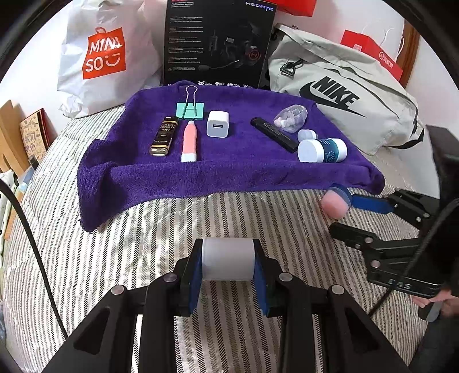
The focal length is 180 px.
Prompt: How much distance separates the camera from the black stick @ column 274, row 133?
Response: 22.6 centimeters

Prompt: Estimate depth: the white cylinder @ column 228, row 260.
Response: 9.9 centimeters

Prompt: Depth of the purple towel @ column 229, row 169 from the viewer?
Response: 14.9 centimeters

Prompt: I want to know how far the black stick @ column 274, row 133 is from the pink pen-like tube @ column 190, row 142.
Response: 11.6 centimeters

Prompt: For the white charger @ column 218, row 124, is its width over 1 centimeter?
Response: Yes

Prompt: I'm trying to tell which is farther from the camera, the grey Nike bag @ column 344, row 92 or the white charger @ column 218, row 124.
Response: The grey Nike bag

